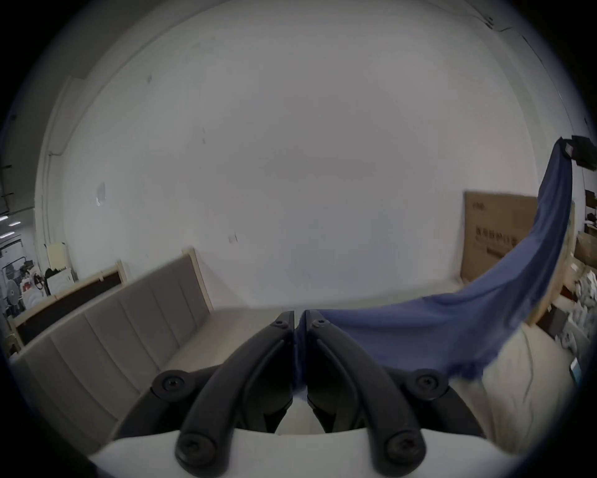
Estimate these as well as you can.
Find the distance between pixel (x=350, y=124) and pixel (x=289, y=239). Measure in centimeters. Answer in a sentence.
The distance from pixel (x=350, y=124) to pixel (x=289, y=239) is 62.7 centimeters.
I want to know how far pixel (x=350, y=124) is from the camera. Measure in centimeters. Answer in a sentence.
The photo places pixel (x=350, y=124) at a depth of 68.6 centimeters.
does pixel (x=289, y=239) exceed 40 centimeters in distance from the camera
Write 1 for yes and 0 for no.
1
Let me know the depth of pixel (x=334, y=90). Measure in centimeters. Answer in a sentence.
The camera depth at pixel (x=334, y=90) is 64.9 centimeters.
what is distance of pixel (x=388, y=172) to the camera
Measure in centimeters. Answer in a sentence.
Pixel (x=388, y=172) has a depth from the camera of 72.1 centimeters.
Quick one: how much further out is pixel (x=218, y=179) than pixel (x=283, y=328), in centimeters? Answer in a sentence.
The front-to-back separation from pixel (x=283, y=328) back to pixel (x=218, y=179) is 71.5 centimeters.
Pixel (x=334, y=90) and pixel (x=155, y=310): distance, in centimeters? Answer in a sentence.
The Euclidean distance from pixel (x=334, y=90) to pixel (x=155, y=310) measures 127.8 centimeters.
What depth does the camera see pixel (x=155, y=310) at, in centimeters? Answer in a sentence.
Judging by eye, pixel (x=155, y=310) is 53.0 centimeters from the camera.
